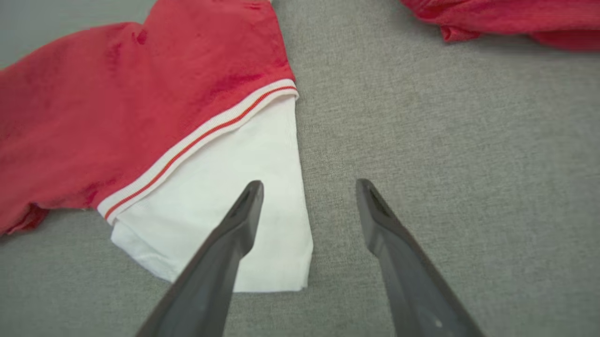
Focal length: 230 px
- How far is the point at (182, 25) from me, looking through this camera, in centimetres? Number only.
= 17.6
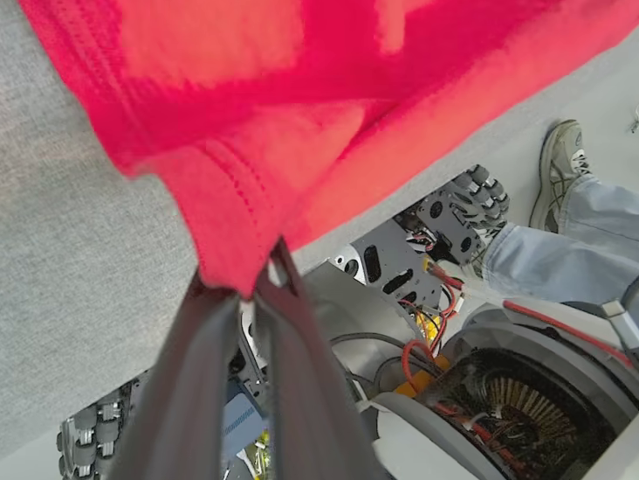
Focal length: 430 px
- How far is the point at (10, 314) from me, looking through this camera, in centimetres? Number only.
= 15.6
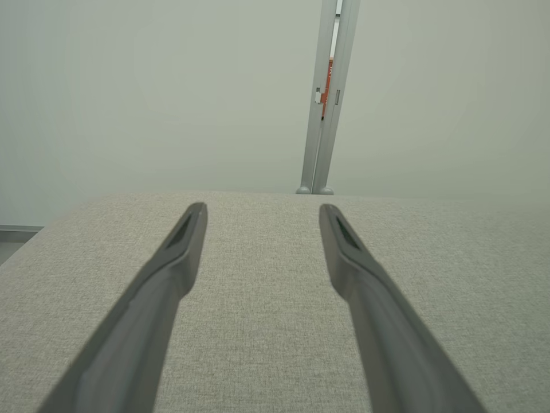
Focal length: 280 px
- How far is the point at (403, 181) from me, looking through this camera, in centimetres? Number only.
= 81.0
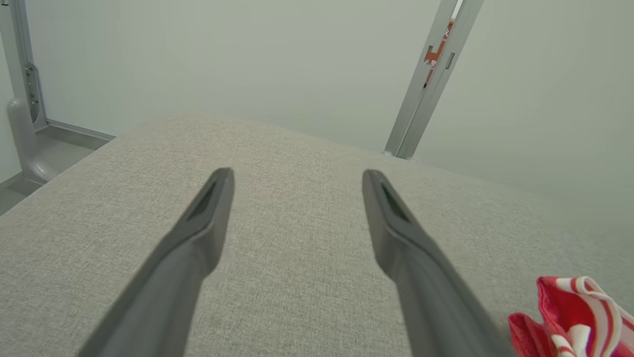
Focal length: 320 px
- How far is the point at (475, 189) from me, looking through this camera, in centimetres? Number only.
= 47.3
